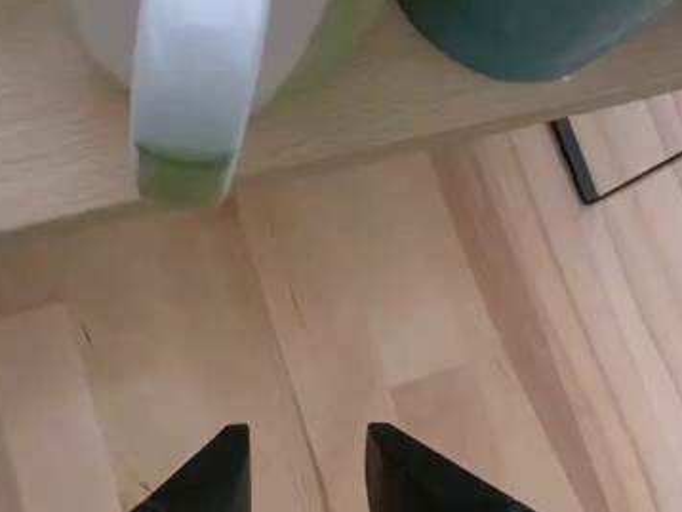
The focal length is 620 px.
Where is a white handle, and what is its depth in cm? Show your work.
Location: (199, 48)
Opposite edges: (132, 90), (250, 102)
Span in the image = √((250 − 132)² + (102 − 90)²) = 119 px
Physical span ≈ 1.5 cm
Distance = focal length × physical span ÷ span in the image = 620 × 1.5 ÷ 119 = 7.8 cm
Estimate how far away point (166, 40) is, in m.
0.07
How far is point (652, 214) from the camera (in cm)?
34.8
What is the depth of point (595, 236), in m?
0.34
